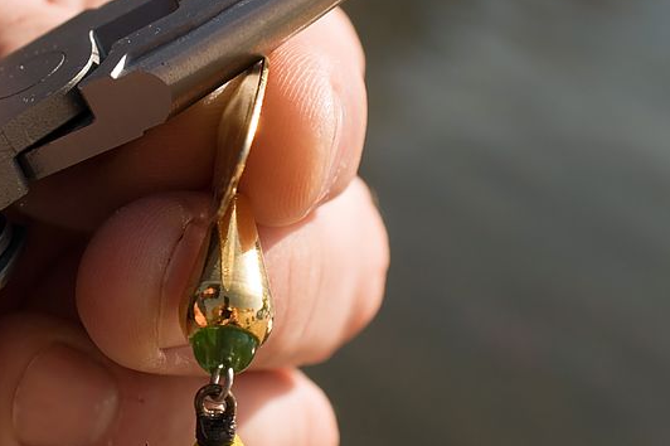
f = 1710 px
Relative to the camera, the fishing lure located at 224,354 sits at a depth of twenty centimetres.
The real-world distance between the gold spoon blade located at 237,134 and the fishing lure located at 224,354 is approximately three centimetres.
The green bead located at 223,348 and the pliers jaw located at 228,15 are four centimetres apart.
